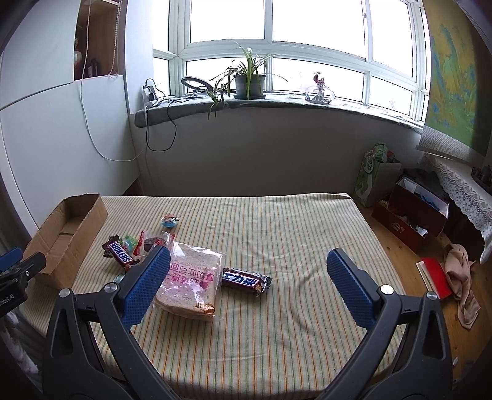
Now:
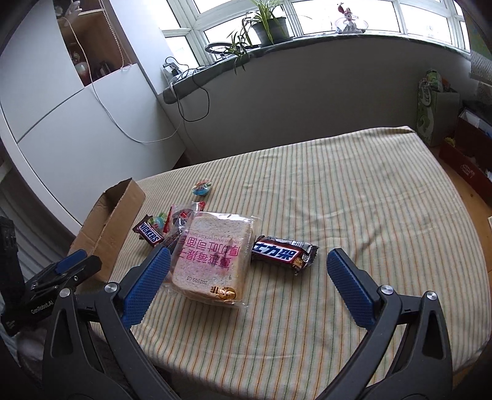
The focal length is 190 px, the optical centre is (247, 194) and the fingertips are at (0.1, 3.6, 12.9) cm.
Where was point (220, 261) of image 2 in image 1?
[199, 284]
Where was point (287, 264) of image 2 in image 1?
[250, 289]
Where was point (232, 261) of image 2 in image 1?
[209, 285]
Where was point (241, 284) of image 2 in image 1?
[215, 303]
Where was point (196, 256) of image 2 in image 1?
[179, 278]
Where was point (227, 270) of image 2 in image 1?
[205, 291]
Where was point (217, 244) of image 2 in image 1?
[195, 271]
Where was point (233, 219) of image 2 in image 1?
[206, 253]
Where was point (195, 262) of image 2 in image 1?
[178, 284]
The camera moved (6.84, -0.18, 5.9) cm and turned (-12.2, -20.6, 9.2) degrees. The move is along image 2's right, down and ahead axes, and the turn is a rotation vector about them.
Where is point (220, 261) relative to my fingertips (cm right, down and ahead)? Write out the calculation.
In image 1: (199, 284)
Lens distortion: large, but it mostly cancels out here
Without the rotation = (199, 284) rotated by (12.2, 20.6, -9.2) degrees = (280, 238)
Parallax in x = 280 - 220 = 60 px
Pixels from centre = 280 - 247 = 33 px
Depth = (focal length * move right - pixels from centre * move ahead) / parallax = (190 * 6.84 - 33 * 5.9) / 60 = (1299.6 - 194.7) / 60 = 1104.9 / 60 = 18.4 cm
Right of the camera ≈ -2.7 cm
Down from the camera ≈ 6.8 cm
From the fingertips = (right, down, depth) - fingertips = (-2.7, 6.8, 18.4) - (0.1, 3.6, 12.9) = (-2.8, 3.2, 5.5) cm
Between the fingers? no
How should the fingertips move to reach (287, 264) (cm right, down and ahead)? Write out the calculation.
In image 1: (250, 289)
Lens distortion: small
Without the rotation = (250, 289) rotated by (12.2, 20.6, -9.2) degrees = (331, 241)
Parallax in x = 331 - 287 = 44 px
Pixels from centre = 331 - 247 = 84 px
Depth = (focal length * move right - pixels from centre * move ahead) / parallax = (190 * 6.84 - 84 * 5.9) / 44 = (1299.6 - 495.6) / 44 = 804 / 44 = 18.3 cm
Right of the camera ≈ 4.1 cm
Down from the camera ≈ 7.2 cm
From the fingertips = (right, down, depth) - fingertips = (4.1, 7.2, 18.3) - (0.1, 3.6, 12.9) = (4.0, 3.6, 5.4) cm
Between the fingers? no
